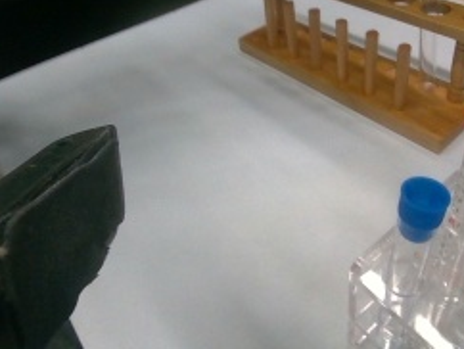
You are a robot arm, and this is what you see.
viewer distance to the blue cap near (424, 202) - 5 in
